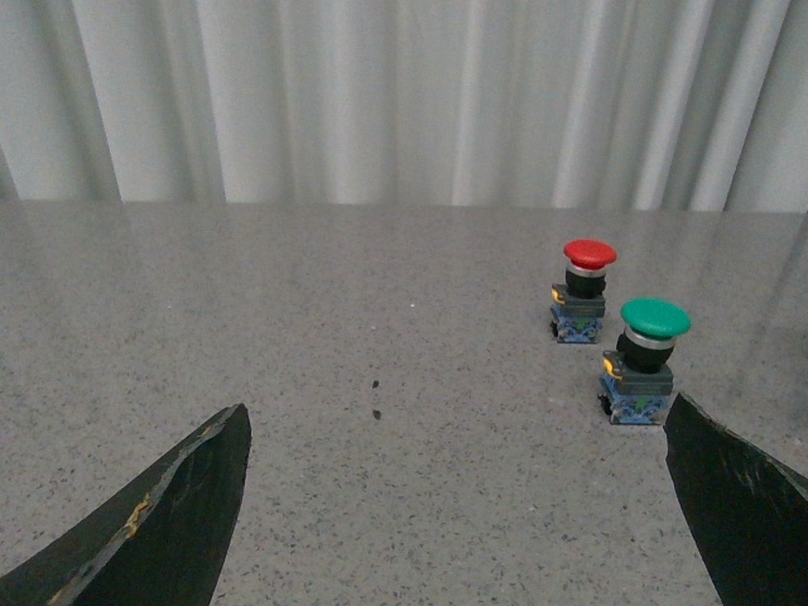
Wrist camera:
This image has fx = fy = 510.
> Operator check: the green-capped button @ (644, 360) left or right of TCP?
Should be right.
> Does the red-capped button @ (583, 291) lie left or right of the jaws?
Going by the photo, right.
> From the fingertips, how far forward (along the gripper axis) is the green-capped button @ (644, 360) (meters)?
0.165 m.
> 0.6 m forward along the gripper axis — would that still leave it short of the red-capped button @ (583, 291)?
no
